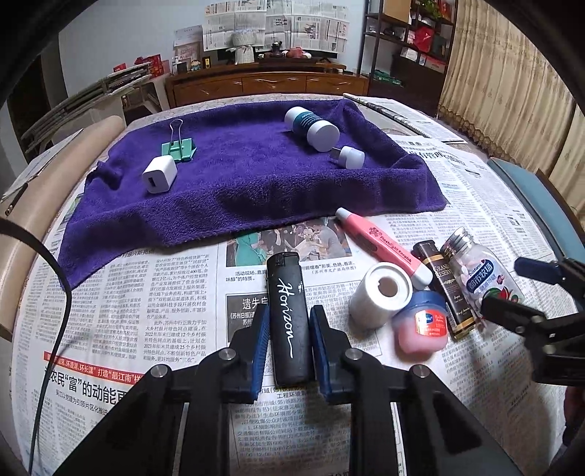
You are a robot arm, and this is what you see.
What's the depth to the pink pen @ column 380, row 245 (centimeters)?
Approximately 14.9 centimeters.
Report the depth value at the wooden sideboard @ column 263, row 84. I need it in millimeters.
Maybe 1524 millimeters.
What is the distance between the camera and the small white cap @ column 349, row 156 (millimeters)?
The small white cap @ column 349, row 156 sits about 202 millimeters away.
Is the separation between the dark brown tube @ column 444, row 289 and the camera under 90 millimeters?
Nope.
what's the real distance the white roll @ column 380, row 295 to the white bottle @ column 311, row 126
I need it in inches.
I'd say 7.6 inches.
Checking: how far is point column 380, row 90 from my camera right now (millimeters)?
Somewhere near 1685 millimeters.
